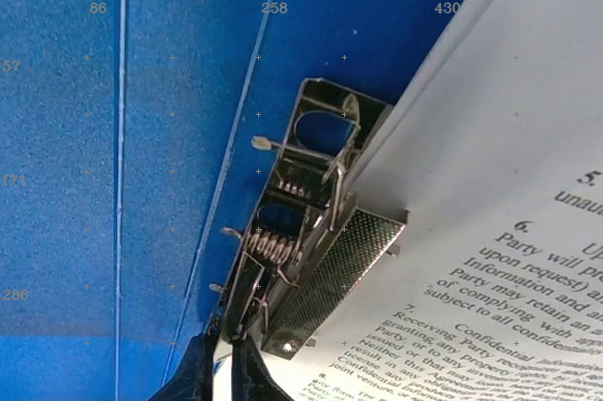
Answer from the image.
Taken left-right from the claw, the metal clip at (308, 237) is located 1.7 centimetres to the right.
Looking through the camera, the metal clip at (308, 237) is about 9.7 centimetres away.
